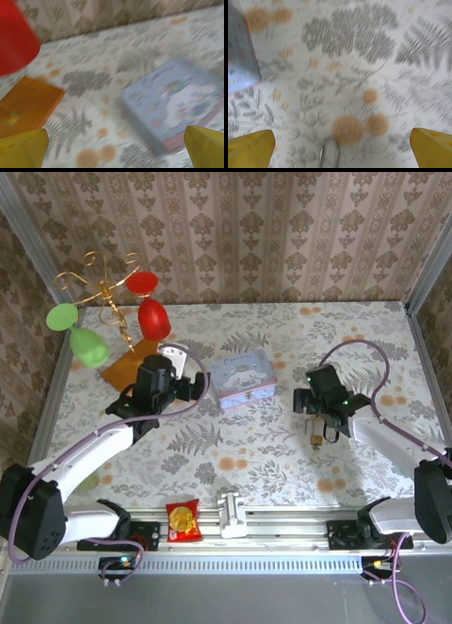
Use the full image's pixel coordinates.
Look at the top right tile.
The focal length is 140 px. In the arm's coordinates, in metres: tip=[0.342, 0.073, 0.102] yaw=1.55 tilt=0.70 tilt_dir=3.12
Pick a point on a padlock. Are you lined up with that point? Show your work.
Padlock: pixel (329, 157)
Spot straight below the gripper: (342, 128)
Gap right in the picture ≈ -0.016 m
Gap up in the picture ≈ -0.034 m
Picture right, in the arm's axes = (cos(yaw), sin(yaw)) = (cos(1.55), sin(1.55)) = (0.021, 1.000)
Picture up, in the arm's axes = (-sin(yaw), cos(yaw)) = (-1.000, 0.021)
Move = gap right × picture right + gap up × picture up = -0.016 × (0.021, 1.000) + (-0.034) × (-1.000, 0.021) = (0.034, -0.017) m
New position = tip + move = (0.342, 0.073) + (0.034, -0.017) = (0.376, 0.056) m
Distance to move = √(0.034² + (-0.017)²) = 0.038 m
Lined up (within 0.02 m)? 0.038 ≥ 0.02, so no
